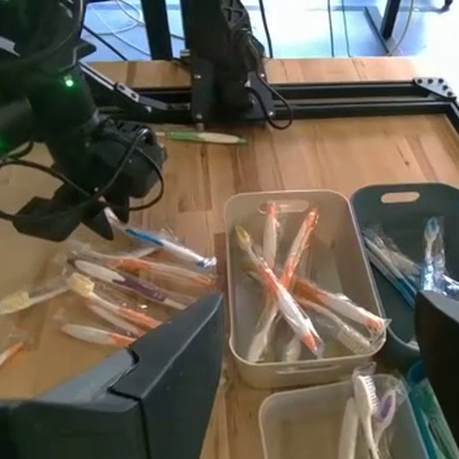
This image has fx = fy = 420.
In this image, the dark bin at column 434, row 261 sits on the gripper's right.
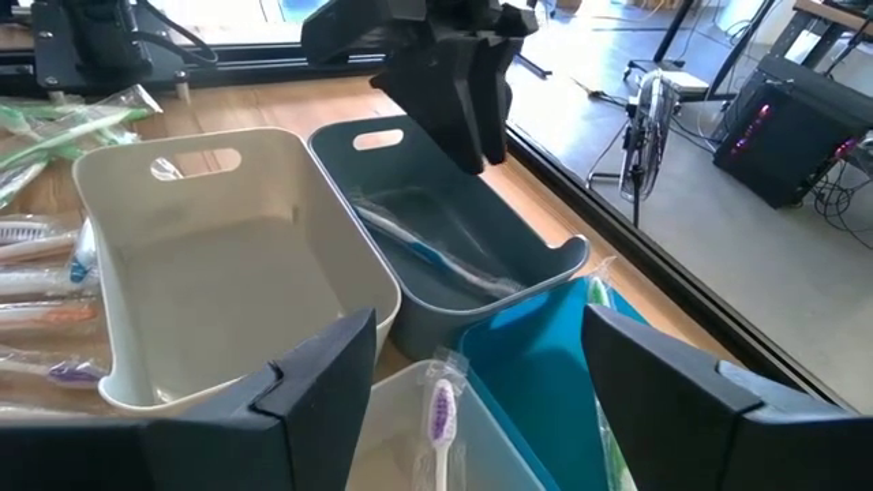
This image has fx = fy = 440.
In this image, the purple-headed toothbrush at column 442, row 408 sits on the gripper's left.
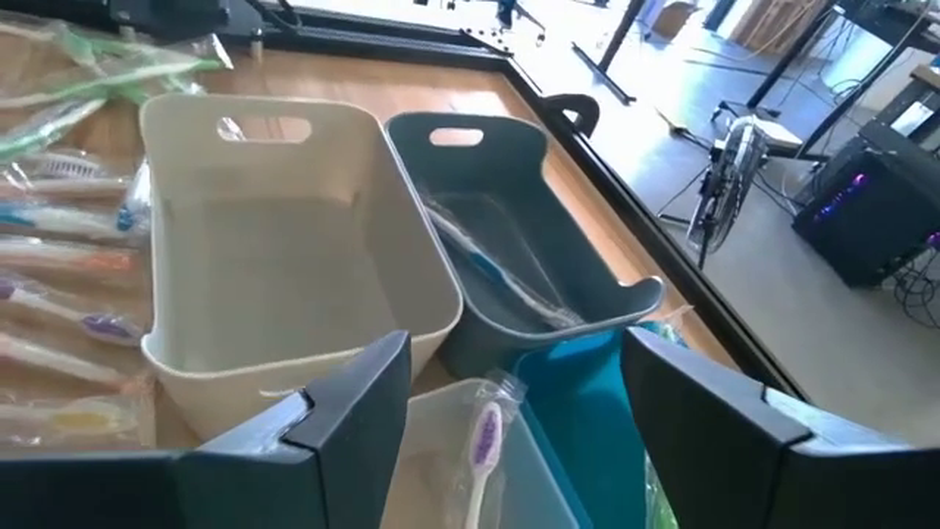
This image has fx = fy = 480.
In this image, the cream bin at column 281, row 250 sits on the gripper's left.
